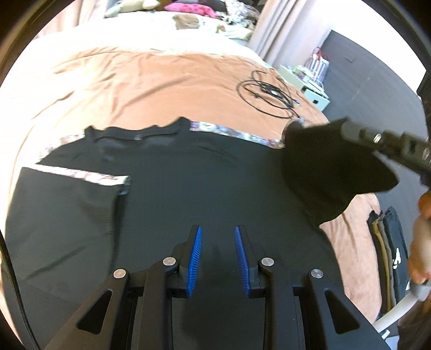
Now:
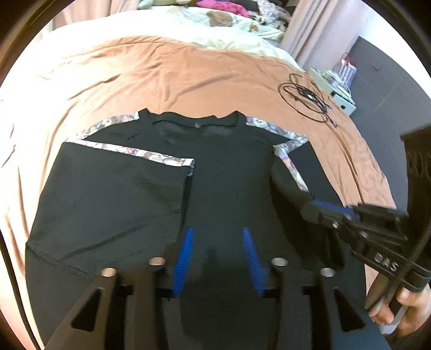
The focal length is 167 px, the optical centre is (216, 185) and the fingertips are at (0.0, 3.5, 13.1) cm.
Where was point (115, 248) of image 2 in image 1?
[63, 269]
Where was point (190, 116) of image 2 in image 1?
[131, 129]
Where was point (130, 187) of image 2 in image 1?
[72, 209]
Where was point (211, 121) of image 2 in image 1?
[153, 132]
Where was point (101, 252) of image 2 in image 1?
[53, 273]
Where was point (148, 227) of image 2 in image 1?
[87, 249]
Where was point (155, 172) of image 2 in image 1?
[92, 193]
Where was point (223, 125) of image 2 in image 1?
[165, 134]
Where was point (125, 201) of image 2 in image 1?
[68, 224]
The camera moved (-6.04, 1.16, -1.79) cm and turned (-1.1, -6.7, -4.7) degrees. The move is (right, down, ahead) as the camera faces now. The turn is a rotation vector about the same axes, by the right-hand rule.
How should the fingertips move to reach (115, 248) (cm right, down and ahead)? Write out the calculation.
Same point in image 1: (63, 269)
Lens distortion: too large to triangulate
Depth ≈ 15.3 cm
Right of the camera ≈ -11.3 cm
Down from the camera ≈ 7.0 cm
Offset = (right, down, depth) - fingertips = (-11.3, 7.0, 15.3) - (0.0, 3.5, 13.1) = (-11.3, 3.5, 2.2) cm
Would the fingertips close on that exact spot? no
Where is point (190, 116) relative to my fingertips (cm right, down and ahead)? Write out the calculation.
Same point in image 1: (131, 129)
Lens distortion: too large to triangulate
Depth ≈ 28.8 cm
Right of the camera ≈ -4.8 cm
Down from the camera ≈ -12.8 cm
Offset = (right, down, depth) - fingertips = (-4.8, -12.8, 28.8) - (0.0, 3.5, 13.1) = (-4.8, -16.3, 15.7) cm
Would the fingertips close on that exact spot? no
